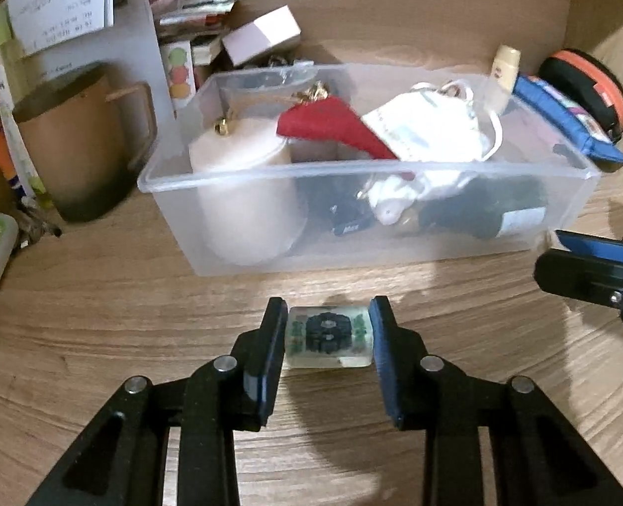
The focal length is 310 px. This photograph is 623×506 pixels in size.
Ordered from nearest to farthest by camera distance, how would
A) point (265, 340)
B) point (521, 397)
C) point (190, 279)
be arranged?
point (521, 397)
point (265, 340)
point (190, 279)

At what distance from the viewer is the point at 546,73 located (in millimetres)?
282

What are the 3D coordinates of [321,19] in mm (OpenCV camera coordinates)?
(7, -268, 277)

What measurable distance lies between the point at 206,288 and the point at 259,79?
175 millimetres

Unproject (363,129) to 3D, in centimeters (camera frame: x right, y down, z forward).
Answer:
(2.6, -6.2, 14.3)

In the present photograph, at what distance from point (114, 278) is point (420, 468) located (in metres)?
0.20

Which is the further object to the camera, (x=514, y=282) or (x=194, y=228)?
(x=514, y=282)

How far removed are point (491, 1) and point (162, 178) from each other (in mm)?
444

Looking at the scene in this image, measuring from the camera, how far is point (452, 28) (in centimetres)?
28.5

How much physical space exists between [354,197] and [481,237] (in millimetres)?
91

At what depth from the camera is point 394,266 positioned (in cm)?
17.9

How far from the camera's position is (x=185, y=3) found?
0.19 m

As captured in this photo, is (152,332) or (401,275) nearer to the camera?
(152,332)

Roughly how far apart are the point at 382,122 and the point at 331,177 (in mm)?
92

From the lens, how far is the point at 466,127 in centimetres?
15.4

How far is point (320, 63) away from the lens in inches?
12.60

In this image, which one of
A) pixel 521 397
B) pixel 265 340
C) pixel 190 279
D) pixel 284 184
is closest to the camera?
pixel 521 397

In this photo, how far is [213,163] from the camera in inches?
5.36

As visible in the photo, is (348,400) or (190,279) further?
(190,279)

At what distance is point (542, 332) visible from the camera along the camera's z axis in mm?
140

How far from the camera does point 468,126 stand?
155 millimetres

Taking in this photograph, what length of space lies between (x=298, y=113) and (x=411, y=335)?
4.80 inches

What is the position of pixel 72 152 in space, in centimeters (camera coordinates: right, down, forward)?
(-17.5, -6.8, 16.2)
